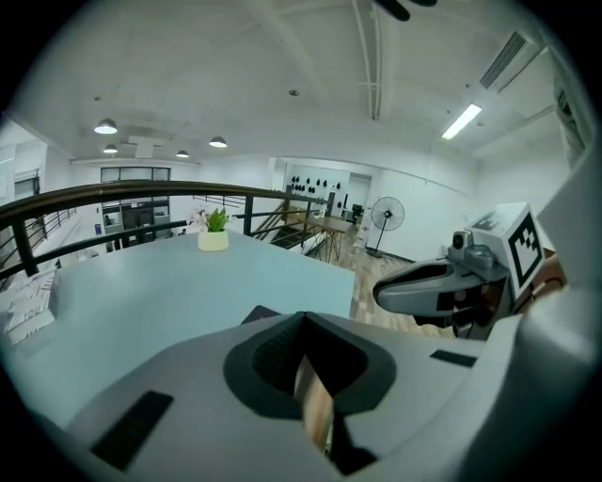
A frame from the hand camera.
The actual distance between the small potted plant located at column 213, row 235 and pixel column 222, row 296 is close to 0.28 meters.
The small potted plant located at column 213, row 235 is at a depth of 0.49 meters.
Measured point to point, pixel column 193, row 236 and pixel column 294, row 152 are 4.03 meters apart.
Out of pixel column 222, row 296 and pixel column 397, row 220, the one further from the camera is pixel column 397, row 220.
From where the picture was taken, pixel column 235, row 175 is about 4.92 meters away.
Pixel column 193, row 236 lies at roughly 0.60 meters from the camera.
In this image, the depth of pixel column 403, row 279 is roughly 0.13 meters.
